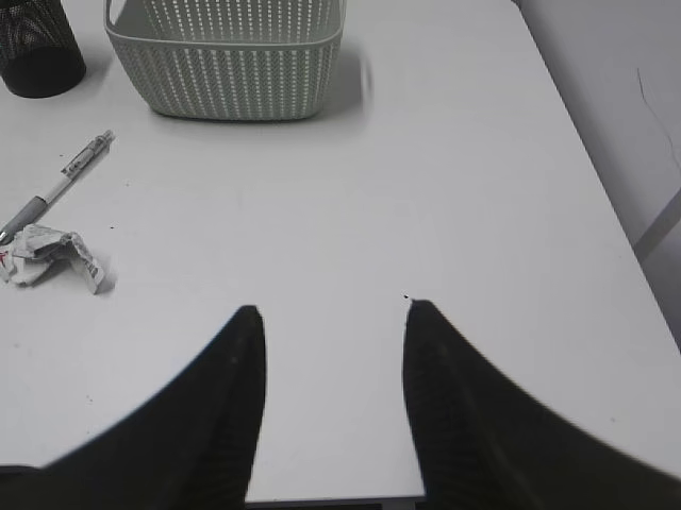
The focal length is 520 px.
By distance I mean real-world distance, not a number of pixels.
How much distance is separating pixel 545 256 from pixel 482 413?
0.360 meters

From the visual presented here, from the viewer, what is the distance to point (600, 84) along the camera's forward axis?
1.705ft

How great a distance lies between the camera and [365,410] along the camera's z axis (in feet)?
1.084

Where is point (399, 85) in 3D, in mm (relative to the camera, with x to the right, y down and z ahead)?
(58, -155, 539)

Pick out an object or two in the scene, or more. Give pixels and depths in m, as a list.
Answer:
- waste paper (48,256): 0.377 m
- basket (235,64): 0.434 m
- pen holder (37,48): 0.482 m

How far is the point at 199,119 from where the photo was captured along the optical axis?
1.629 ft

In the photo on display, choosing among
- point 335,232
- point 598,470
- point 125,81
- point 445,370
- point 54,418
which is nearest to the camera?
point 598,470

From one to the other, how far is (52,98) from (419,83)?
36.2 centimetres

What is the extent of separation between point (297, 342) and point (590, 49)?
1.411ft

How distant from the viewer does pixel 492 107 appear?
0.520 metres

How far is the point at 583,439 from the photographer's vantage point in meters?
0.070

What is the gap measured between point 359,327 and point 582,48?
1.314 ft

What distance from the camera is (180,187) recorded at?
44.2 cm

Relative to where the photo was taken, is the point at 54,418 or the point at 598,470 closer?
the point at 598,470

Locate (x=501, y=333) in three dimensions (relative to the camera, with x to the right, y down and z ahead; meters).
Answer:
(0.111, 0.068, 0.366)

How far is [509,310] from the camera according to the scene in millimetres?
377

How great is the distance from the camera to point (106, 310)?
36.8 cm

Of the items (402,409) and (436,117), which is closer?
(402,409)
